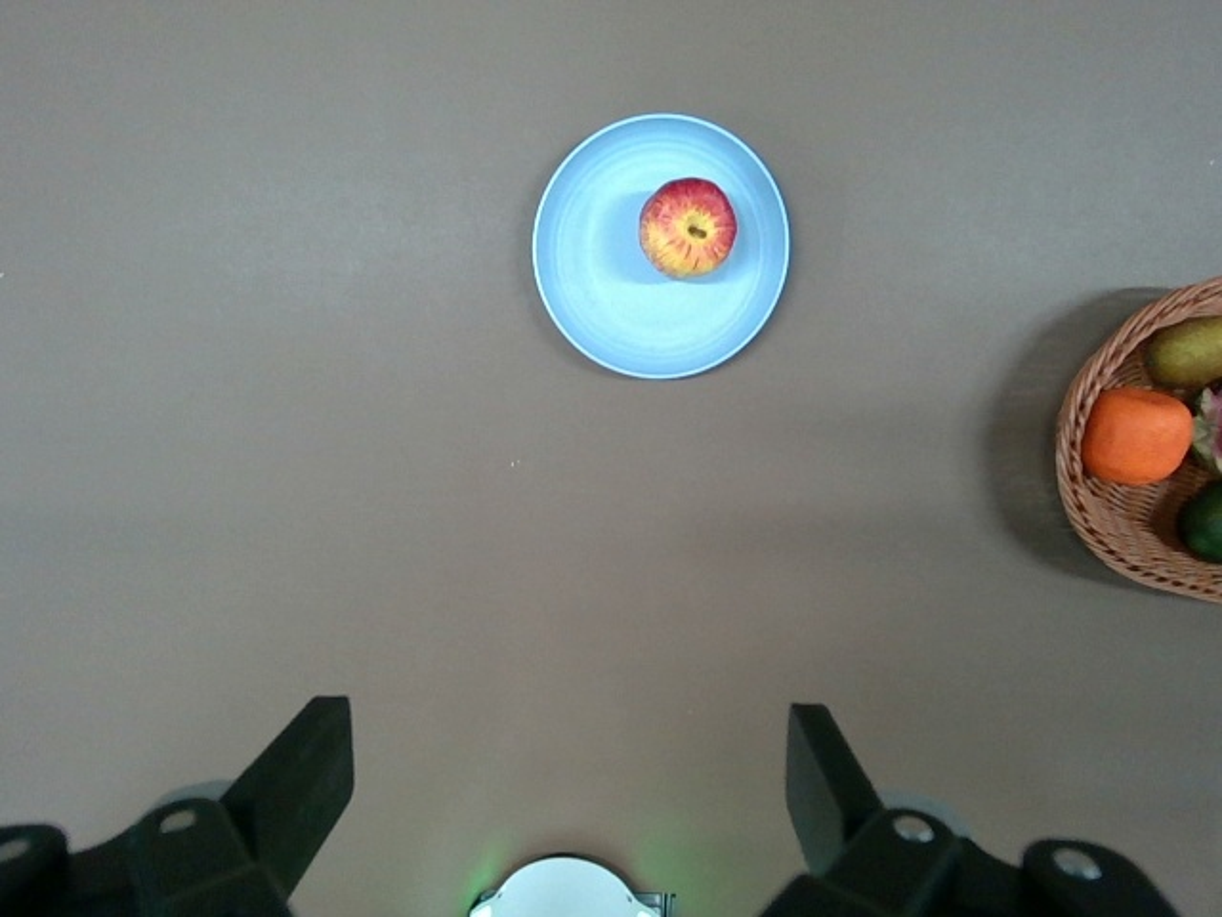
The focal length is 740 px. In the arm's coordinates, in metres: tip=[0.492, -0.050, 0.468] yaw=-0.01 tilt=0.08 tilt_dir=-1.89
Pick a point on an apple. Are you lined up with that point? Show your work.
Apple: at (690, 224)
Spot straight below the gripper: (618, 447)
Gap right in the image ≈ 0.057 m
Gap up in the image ≈ 0.171 m
Image right, in the arm's axes = (cos(yaw), sin(yaw)) = (cos(-0.01), sin(-0.01)) = (1.000, -0.010)
Image up, in the arm's axes = (-sin(yaw), cos(yaw)) = (0.010, 1.000)
Move = gap right * image right + gap up * image up = 0.057 * (1.000, -0.010) + 0.171 * (0.010, 1.000) = (0.059, 0.170) m
Goal = tip + move = (0.492, -0.050) + (0.059, 0.170) = (0.551, 0.120) m
Length of the move = sqrt(0.059^2 + 0.170^2) = 0.180 m
Lined up (within 0.02 m)? 0.180 >= 0.02, so no
